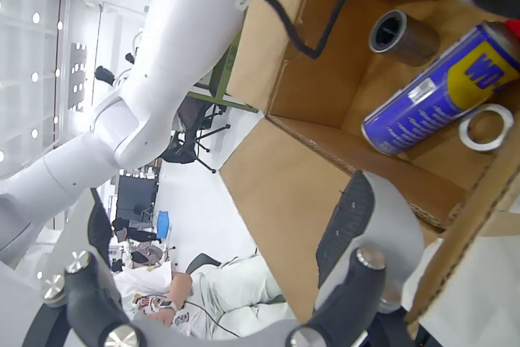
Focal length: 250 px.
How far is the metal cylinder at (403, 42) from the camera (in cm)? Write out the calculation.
Physical size ≈ 4.8 cm
Opposite edges: (397, 59), (413, 18)
Apparent size = sqrt((413 - 397)^2 + (59 - 18)^2) = 44 px
Distance from the camera = focal length * physical size / apparent size = 250 * 4.8 / 44 = 27.3 cm
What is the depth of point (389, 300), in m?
0.07
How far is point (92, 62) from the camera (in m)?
6.01
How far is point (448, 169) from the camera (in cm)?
27.1
